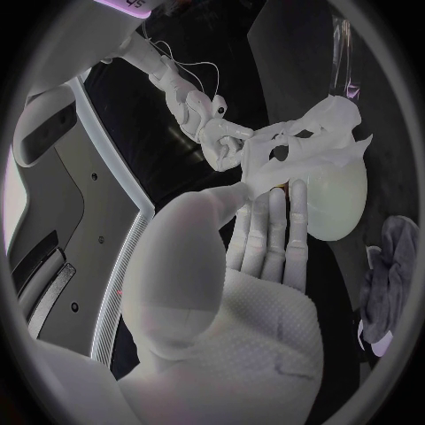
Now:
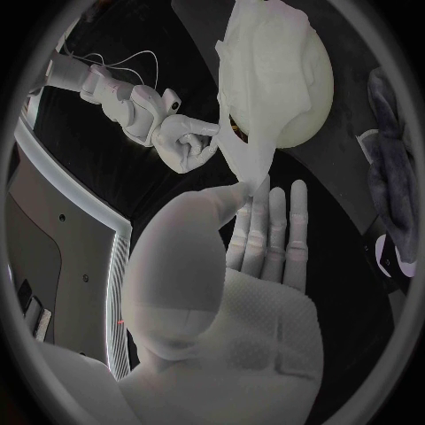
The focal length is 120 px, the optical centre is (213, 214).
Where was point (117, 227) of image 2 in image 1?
[142, 206]
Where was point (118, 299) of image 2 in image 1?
[124, 271]
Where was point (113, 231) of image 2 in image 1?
[138, 209]
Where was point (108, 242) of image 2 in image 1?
[130, 216]
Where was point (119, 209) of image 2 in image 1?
[148, 191]
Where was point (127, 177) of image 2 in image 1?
[164, 166]
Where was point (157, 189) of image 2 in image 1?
[188, 188]
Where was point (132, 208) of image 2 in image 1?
[160, 196]
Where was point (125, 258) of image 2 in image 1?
[141, 238]
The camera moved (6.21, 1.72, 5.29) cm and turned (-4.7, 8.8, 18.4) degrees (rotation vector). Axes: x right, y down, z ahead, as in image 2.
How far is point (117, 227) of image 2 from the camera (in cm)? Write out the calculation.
Match in image 1: (142, 206)
Lens distortion: too large to triangulate
Depth ~ 120.4 cm
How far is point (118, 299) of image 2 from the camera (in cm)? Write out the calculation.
Match in image 1: (124, 271)
Lens distortion: too large to triangulate
Depth ~ 91.3 cm
